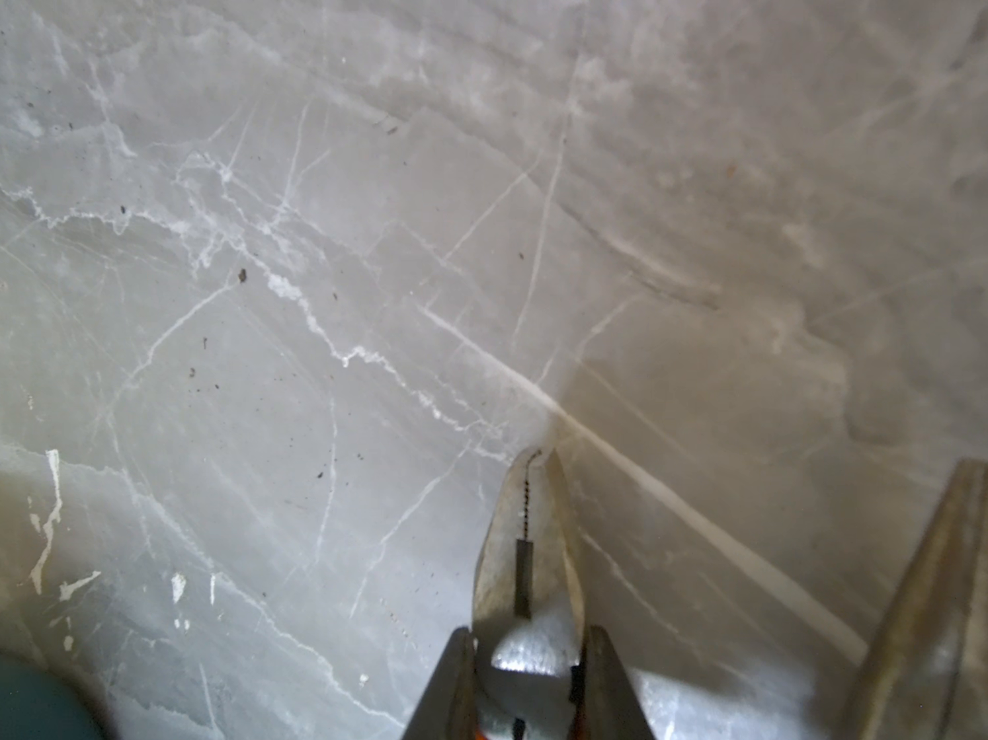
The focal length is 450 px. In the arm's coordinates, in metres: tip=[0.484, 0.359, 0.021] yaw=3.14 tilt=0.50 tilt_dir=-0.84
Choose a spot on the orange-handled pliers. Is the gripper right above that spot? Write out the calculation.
Orange-handled pliers: pixel (526, 700)
Spot straight below the gripper: (522, 653)
Gap right in the image ≈ 0.005 m
Gap up in the image ≈ 0.001 m
Image right, in the arm's axes = (cos(yaw), sin(yaw)) = (cos(3.14), sin(3.14)) = (-1.000, 0.002)
Image up, in the arm's axes = (-sin(yaw), cos(yaw)) = (-0.002, -1.000)
Move = gap right · image right + gap up · image up = 0.005 · (-1.000, 0.002) + 0.001 · (-0.002, -1.000) = (-0.005, -0.001) m
Target = tip + move = (0.484, 0.359) + (-0.005, -0.001) = (0.479, 0.358) m
Distance to move = √((-0.005)² + (-0.001)²) = 0.005 m
Lined up (within 0.02 m)? 0.005 < 0.02, so yes
